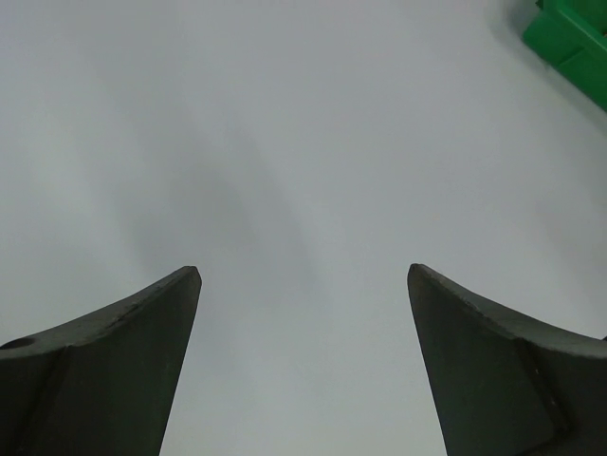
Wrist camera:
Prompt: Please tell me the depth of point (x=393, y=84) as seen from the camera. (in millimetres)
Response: I'd say 375 millimetres.

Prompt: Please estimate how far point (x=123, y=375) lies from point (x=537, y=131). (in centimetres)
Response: Straight line: 44.7 centimetres.

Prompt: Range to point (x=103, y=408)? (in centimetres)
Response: The depth is 8.1 centimetres.

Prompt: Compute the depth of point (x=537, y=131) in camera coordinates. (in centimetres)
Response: 39.3 centimetres from the camera.

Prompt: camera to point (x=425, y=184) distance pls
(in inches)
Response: The depth is 14.5 inches.

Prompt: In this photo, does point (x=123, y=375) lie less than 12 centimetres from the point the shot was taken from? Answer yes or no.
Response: yes

